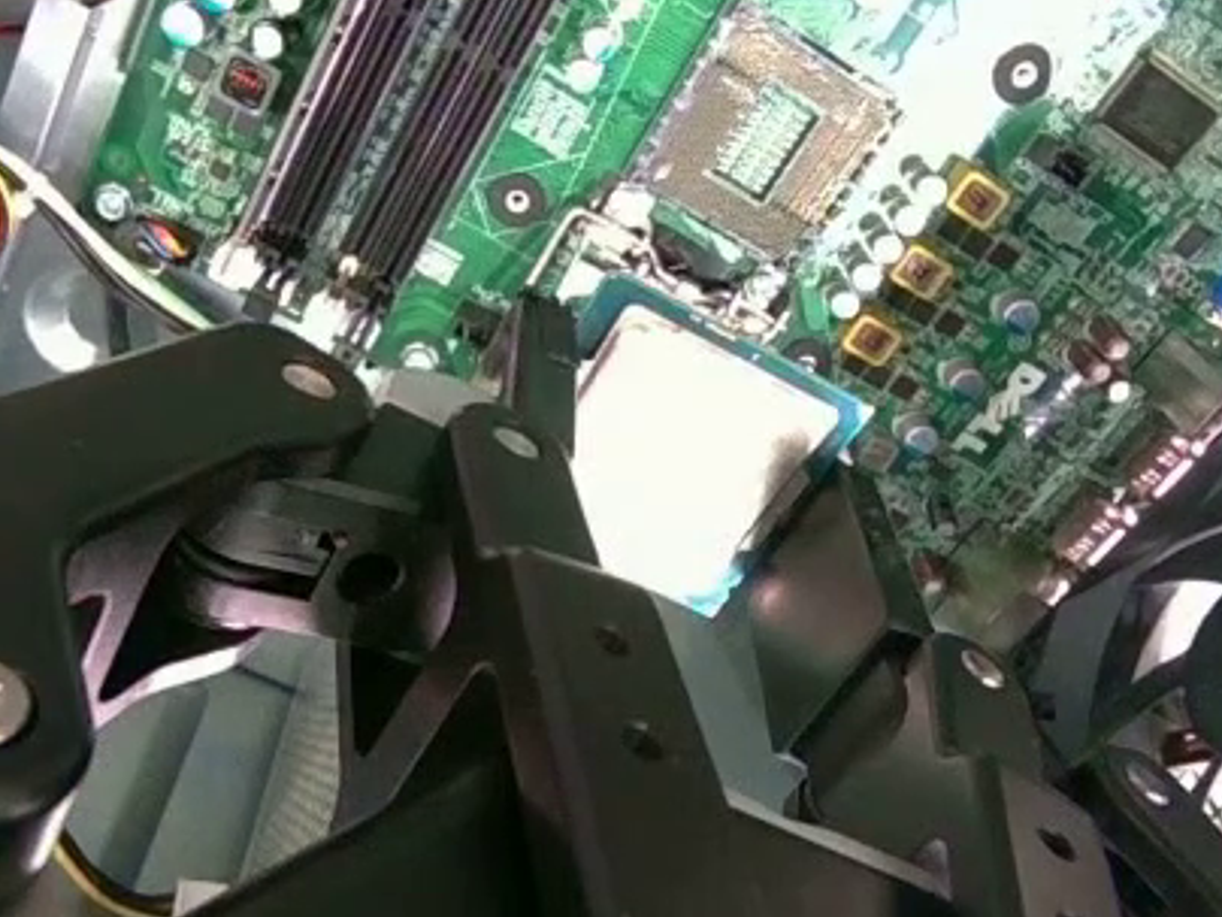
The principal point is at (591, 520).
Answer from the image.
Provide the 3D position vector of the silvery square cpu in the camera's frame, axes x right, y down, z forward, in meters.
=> (0.014, -0.009, 0.152)
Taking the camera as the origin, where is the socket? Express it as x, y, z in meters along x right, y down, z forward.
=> (0.035, -0.081, 0.242)
